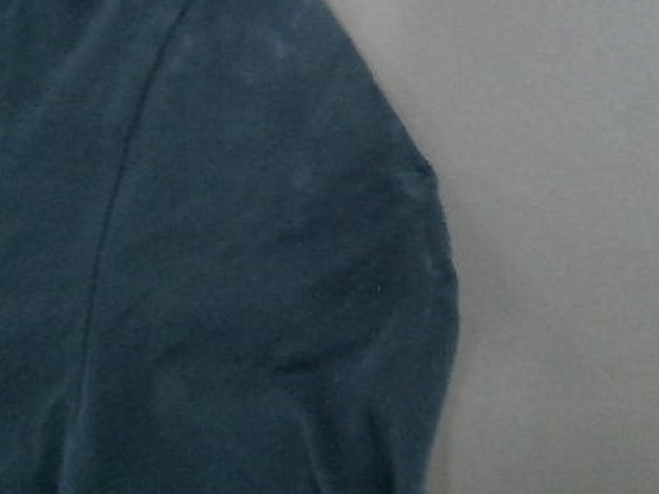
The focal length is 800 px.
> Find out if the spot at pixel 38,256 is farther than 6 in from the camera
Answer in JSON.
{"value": true}
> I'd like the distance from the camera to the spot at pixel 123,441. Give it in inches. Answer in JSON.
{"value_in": 10.1}
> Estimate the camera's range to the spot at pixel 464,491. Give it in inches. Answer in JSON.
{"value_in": 9.1}
